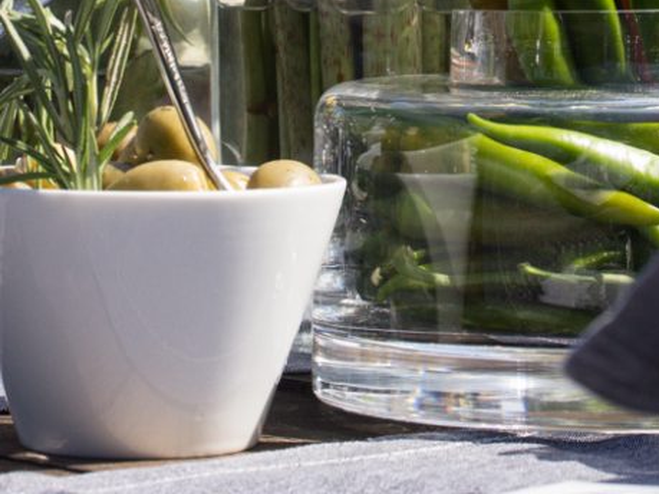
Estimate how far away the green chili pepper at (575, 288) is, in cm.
181.4
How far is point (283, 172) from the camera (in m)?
1.83
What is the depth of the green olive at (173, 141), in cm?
186.8
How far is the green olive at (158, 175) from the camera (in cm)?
181.4
